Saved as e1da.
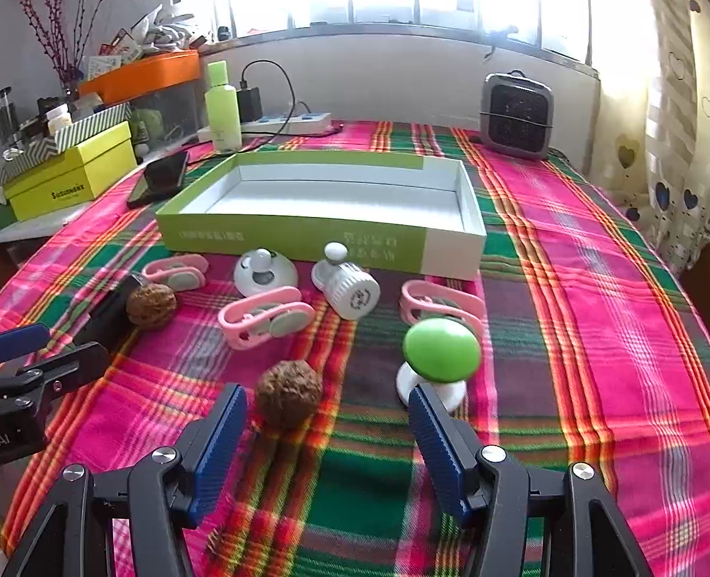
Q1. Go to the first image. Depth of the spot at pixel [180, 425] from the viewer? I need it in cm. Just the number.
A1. 12.9

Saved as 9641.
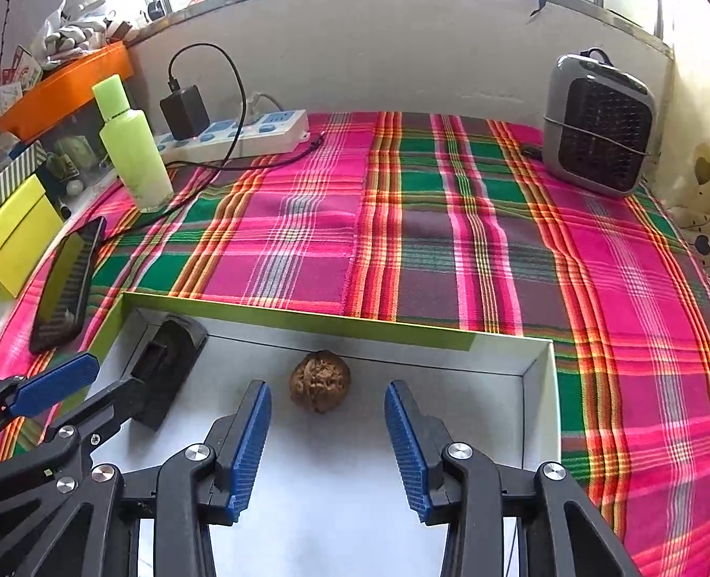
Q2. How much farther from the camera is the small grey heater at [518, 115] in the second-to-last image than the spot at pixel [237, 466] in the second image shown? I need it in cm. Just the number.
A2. 34.0

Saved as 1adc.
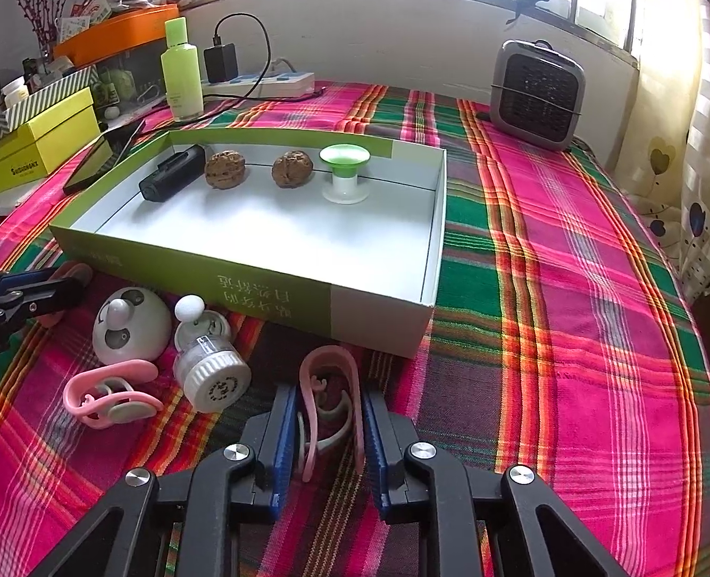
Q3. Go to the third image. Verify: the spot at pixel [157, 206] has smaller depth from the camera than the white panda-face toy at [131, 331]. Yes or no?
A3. no

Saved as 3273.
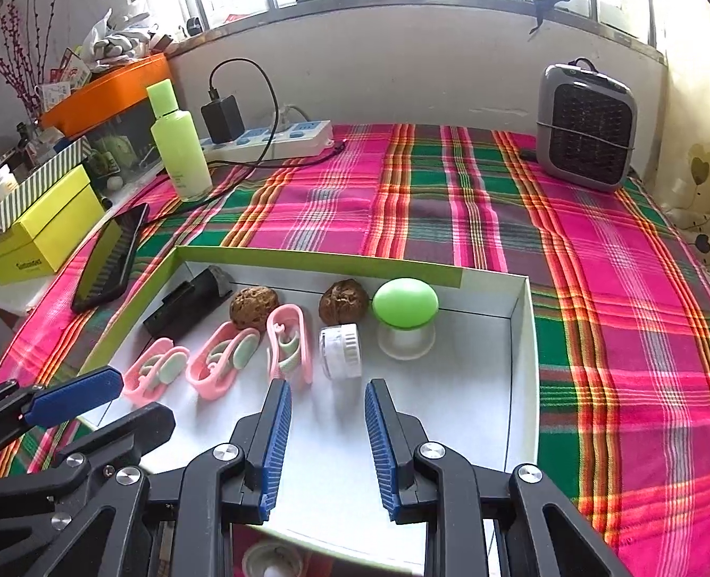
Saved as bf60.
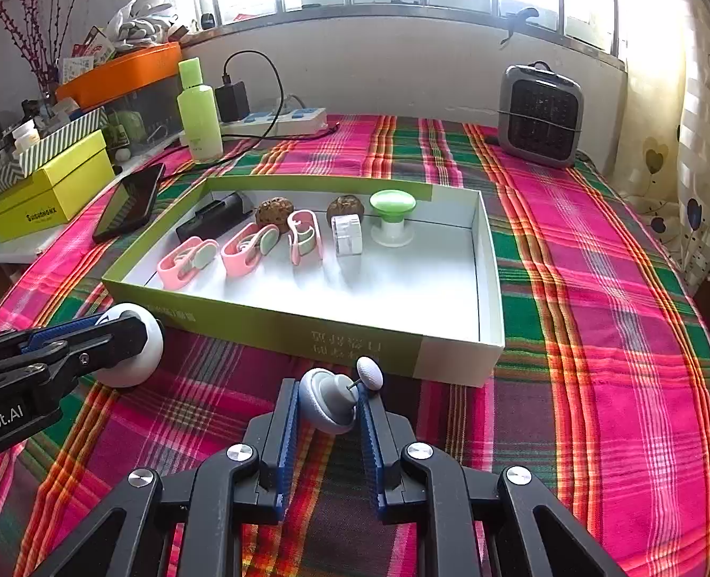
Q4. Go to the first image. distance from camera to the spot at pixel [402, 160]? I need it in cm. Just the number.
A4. 30.4

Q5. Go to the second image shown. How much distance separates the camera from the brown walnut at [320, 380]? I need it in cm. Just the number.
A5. 13.8

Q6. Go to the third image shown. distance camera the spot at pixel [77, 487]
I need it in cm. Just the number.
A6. 8.2

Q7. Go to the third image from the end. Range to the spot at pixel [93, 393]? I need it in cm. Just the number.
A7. 10.4

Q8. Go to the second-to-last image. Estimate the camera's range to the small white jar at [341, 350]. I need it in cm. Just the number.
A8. 15.5

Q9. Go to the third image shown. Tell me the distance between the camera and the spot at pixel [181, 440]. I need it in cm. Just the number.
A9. 10.7

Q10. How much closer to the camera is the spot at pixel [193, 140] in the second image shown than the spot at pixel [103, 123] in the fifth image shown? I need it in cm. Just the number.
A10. 5.4

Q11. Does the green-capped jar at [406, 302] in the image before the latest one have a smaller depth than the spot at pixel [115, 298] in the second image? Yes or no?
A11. yes

